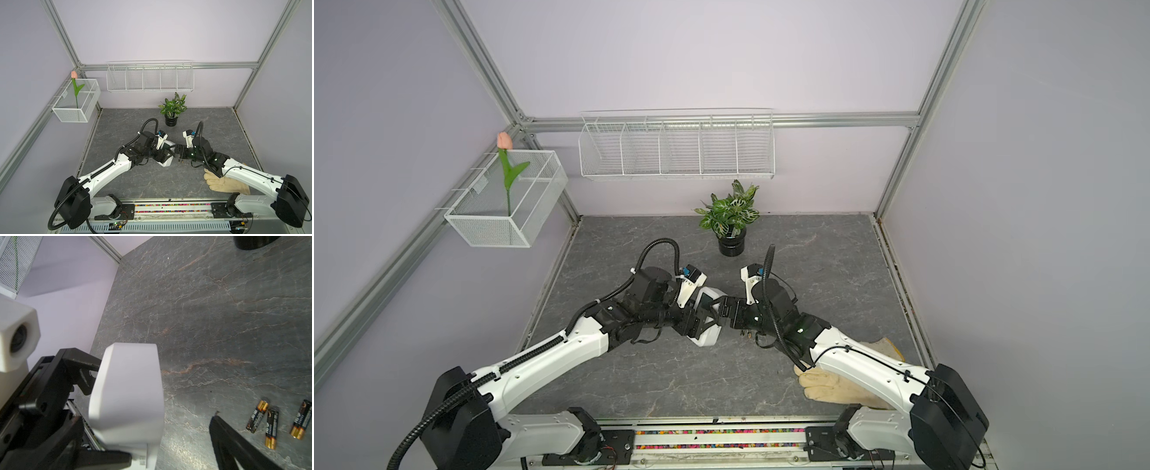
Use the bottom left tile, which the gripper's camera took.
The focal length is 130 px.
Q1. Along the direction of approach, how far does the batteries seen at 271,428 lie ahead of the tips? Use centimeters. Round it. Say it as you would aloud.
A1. five centimetres

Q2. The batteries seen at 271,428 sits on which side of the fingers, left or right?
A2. right

